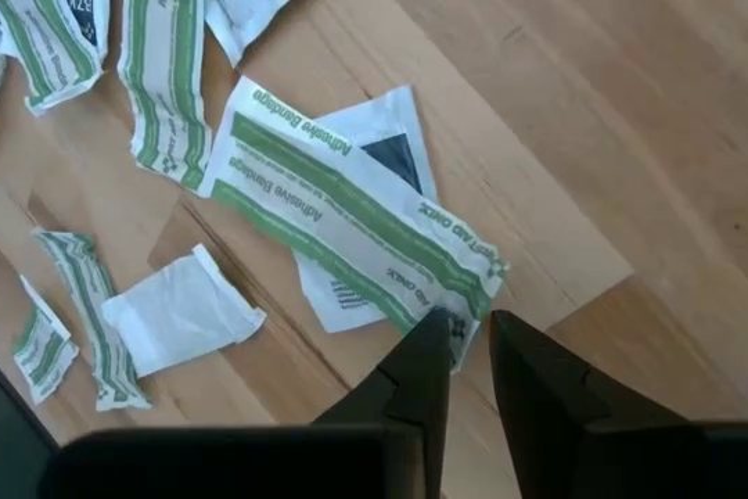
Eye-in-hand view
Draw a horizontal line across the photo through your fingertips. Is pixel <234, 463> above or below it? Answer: below
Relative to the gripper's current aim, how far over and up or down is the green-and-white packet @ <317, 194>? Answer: 4.0 centimetres to the left, 2.8 centimetres up
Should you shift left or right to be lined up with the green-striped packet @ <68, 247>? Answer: left
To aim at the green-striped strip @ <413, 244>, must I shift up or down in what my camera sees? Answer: up
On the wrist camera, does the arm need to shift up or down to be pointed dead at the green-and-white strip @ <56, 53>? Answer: up
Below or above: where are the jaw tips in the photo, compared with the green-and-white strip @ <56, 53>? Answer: below
